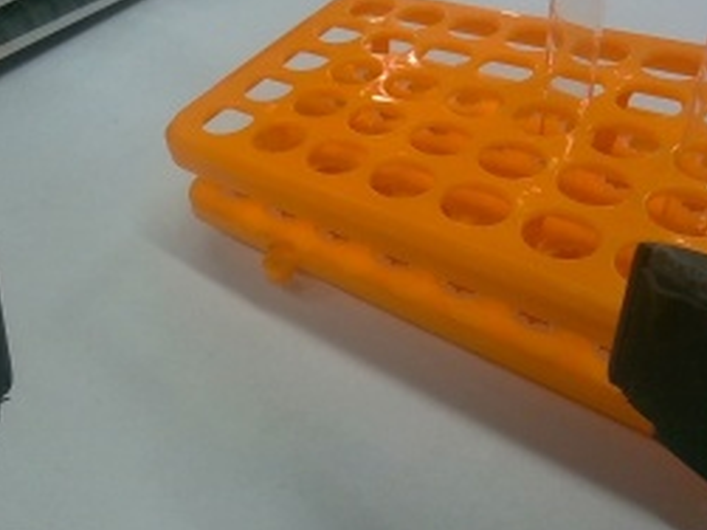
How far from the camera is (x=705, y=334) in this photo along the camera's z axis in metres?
0.077

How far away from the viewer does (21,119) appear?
0.307 m

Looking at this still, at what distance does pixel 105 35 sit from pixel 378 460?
321mm

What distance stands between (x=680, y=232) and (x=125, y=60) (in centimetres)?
30.0

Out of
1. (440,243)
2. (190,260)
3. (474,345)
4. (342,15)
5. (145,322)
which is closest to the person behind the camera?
(440,243)

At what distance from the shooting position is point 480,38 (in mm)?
247

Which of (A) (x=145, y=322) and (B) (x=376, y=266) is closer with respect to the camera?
(B) (x=376, y=266)

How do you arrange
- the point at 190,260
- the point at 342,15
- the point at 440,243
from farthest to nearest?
1. the point at 342,15
2. the point at 190,260
3. the point at 440,243

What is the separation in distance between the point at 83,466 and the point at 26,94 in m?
0.243

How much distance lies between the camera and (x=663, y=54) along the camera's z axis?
21.8 cm

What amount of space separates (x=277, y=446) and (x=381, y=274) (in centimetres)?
5.9

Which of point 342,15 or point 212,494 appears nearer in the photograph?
point 212,494

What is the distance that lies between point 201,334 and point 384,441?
72mm

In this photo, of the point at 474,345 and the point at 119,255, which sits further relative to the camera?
the point at 119,255

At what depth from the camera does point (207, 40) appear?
351 millimetres

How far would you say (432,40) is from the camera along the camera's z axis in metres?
0.234

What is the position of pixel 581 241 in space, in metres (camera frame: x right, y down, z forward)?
(0.056, -0.006, 0.162)

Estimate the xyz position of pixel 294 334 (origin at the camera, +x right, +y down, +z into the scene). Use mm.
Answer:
(-20, 23, 204)

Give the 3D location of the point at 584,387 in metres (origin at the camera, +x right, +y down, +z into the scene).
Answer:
(0.058, 0.032, 0.167)

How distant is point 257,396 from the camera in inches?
7.40

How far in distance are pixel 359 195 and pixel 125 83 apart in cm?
21.4

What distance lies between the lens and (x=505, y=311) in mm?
174

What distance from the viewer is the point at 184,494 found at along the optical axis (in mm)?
166
